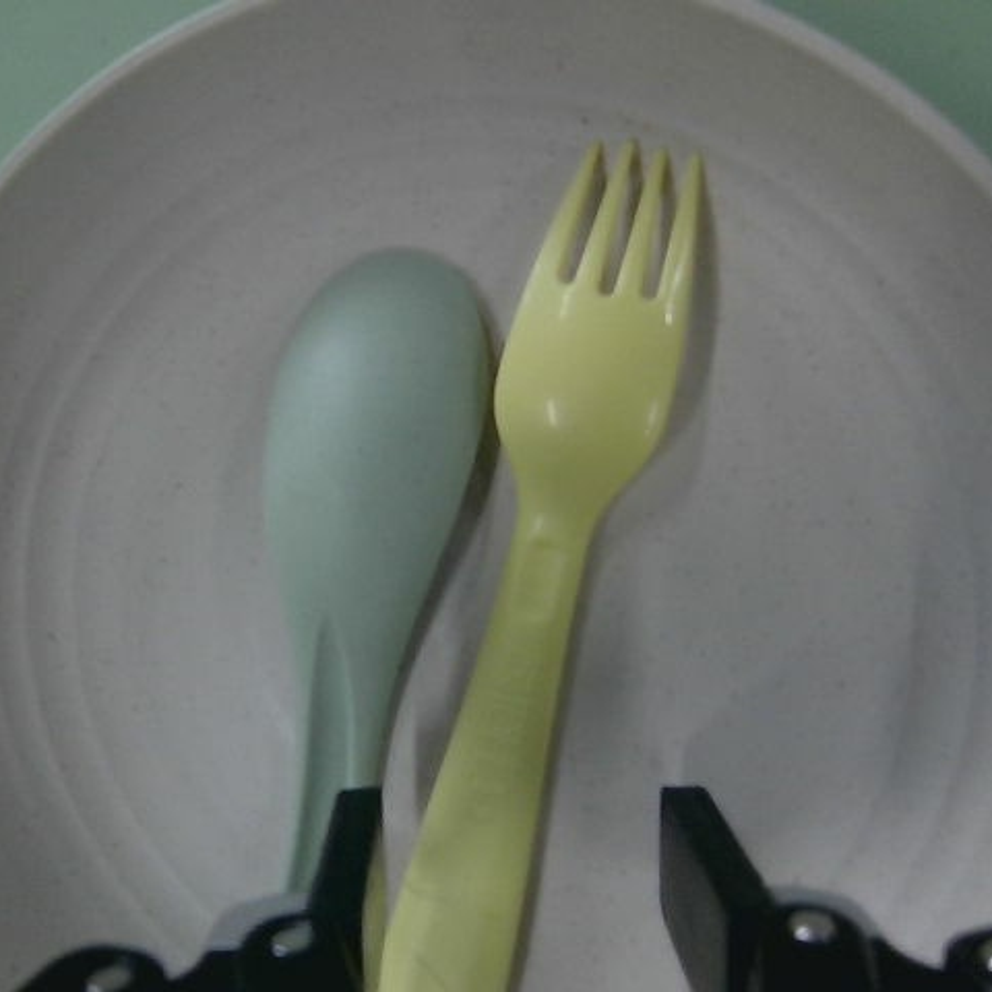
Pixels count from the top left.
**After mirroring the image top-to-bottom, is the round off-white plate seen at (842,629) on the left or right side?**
right

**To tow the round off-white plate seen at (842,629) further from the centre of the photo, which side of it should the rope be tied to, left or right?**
right

